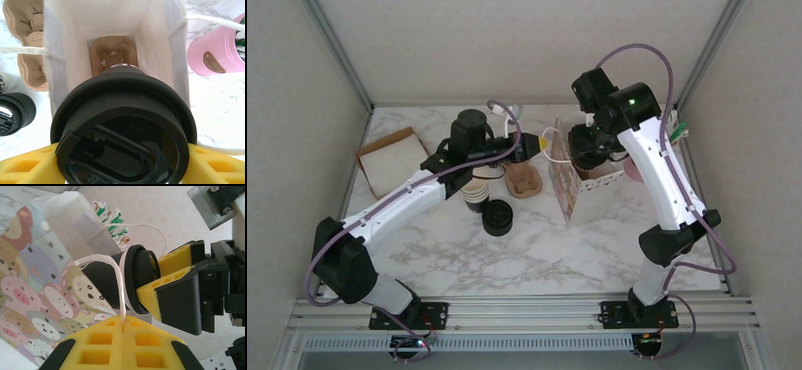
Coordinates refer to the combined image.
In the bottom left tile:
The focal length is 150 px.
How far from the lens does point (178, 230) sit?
0.576m

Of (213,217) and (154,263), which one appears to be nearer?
(213,217)

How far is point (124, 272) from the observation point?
0.534 feet

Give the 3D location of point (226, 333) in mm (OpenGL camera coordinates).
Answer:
(427, -230, -606)

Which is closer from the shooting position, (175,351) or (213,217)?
(175,351)

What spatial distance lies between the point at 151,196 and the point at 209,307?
1.858 feet

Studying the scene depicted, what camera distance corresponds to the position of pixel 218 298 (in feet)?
0.387

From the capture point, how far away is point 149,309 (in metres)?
0.150

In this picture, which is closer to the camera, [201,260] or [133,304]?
[133,304]

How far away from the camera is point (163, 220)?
585mm

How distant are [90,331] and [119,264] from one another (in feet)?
0.359

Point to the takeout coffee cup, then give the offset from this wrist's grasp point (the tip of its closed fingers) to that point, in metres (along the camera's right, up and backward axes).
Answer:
[101, 279], offset (-0.026, 0.026, -0.089)

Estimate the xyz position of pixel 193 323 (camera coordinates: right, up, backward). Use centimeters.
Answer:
(6.1, -4.0, -12.7)

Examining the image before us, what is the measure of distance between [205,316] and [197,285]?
0.032 m

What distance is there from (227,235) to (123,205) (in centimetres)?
40.8

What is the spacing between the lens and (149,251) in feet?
0.607

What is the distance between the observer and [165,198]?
1.835ft

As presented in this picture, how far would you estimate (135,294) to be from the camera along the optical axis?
0.160m
